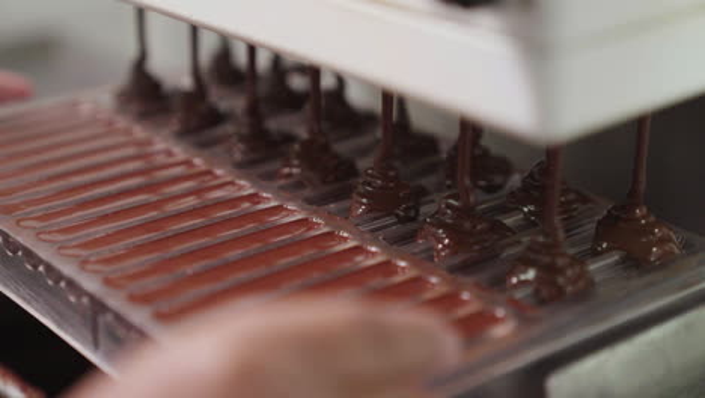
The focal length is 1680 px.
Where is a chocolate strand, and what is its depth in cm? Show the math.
Location: (553, 195)
Edge pixels: (553, 146), (555, 241)
Apparent span = sqrt((555 - 553)**2 + (241 - 146)**2) = 95 px
True span ~ 3.7 cm
Distance = focal length * true span / apparent span = 1680 * 3.7 / 95 = 65.4 cm
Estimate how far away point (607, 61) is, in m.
0.583
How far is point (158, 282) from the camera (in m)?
0.665
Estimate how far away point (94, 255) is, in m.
0.691
